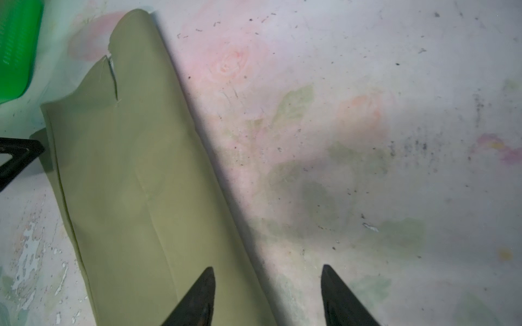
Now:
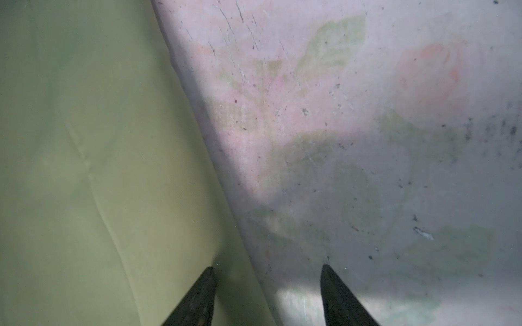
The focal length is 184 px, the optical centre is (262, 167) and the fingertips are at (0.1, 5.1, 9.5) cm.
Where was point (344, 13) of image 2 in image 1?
[299, 84]
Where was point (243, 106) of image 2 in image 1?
[240, 150]
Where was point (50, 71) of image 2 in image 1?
[129, 142]
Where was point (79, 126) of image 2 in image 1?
[143, 173]
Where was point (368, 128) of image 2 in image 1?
[322, 155]
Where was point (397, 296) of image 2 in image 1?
[357, 277]
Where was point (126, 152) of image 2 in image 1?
[169, 186]
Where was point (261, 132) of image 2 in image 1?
[252, 166]
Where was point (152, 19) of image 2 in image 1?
[184, 104]
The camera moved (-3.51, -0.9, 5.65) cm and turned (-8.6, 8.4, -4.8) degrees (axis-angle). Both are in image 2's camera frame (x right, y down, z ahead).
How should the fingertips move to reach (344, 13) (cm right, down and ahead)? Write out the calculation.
Match in image 1: (299, 84)
Lens distortion: small
Without the rotation = (299, 84) rotated by (8.6, -8.4, 4.8) degrees = (282, 53)
Shift in x = 282 − 344 = -62 px
Pixels from centre = 282 − 262 = 20 px
Depth = (focal length × move right − pixels from centre × move ahead) / shift = (184 × (-3.51) − 20 × 5.65) / (-62) = (-645.84 − 113) / (-62) = -758.84 / (-62) = 12.2 cm
Right of the camera ≈ 5.4 cm
Down from the camera ≈ -9.6 cm
From the fingertips = (right, down, depth) − fingertips = (5.4, -9.6, 12.2) − (0.1, 5.1, 9.5) = (5.3, -14.7, 2.7) cm
Would closing now pinch that exact spot? no
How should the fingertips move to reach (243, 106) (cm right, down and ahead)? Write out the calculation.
Match in image 1: (240, 150)
Lens distortion: small
Without the rotation = (240, 150) rotated by (8.6, -8.4, 4.8) degrees = (214, 118)
Shift in x = 214 − 243 = -29 px
Pixels from centre = 214 − 262 = -48 px
Depth = (focal length × move right − pixels from centre × move ahead) / shift = (184 × (-3.51) − (-48) × 5.65) / (-29) = (-645.84 − (-271.2)) / (-29) = -374.64 / (-29) = 12.9 cm
Right of the camera ≈ -1.4 cm
Down from the camera ≈ -4.0 cm
From the fingertips = (right, down, depth) − fingertips = (-1.4, -4.0, 12.9) − (0.1, 5.1, 9.5) = (-1.5, -9.1, 3.4) cm
Would closing now pinch that exact spot? no
